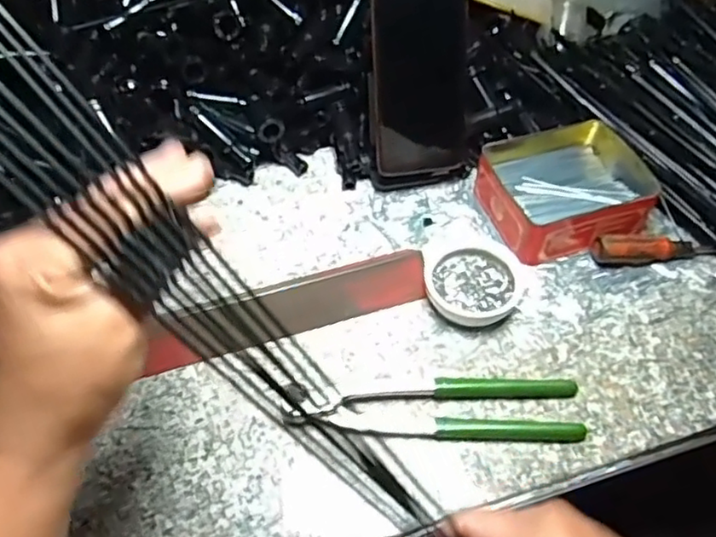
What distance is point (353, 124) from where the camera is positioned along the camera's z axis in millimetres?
588

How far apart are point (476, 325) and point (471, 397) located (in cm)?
5.9

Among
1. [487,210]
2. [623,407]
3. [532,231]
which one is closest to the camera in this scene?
[623,407]

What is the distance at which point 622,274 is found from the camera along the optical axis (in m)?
0.523

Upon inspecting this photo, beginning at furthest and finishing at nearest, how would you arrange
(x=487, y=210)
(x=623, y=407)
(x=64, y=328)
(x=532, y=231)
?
(x=487, y=210), (x=532, y=231), (x=623, y=407), (x=64, y=328)

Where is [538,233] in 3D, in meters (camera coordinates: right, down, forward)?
(0.142, -0.027, 0.509)

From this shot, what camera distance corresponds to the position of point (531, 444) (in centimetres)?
43.2

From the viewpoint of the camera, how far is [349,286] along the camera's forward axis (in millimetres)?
495

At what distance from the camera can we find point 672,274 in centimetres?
52.4

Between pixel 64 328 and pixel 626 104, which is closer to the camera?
pixel 64 328

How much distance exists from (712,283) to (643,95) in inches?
7.15

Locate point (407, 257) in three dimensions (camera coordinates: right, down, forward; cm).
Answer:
(3.9, -0.8, 50.2)

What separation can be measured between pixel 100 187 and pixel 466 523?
0.721ft

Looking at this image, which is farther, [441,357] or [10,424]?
[441,357]

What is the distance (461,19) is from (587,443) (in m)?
0.338

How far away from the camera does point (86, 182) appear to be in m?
0.243

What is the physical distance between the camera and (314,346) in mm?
476

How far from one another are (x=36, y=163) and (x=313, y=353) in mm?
272

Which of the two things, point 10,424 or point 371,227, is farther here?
point 371,227

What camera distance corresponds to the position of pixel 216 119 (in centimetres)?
56.7

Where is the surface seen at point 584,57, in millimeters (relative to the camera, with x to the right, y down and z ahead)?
(217, -202, 622)

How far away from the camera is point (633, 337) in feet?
1.595

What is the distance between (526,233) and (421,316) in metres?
0.106
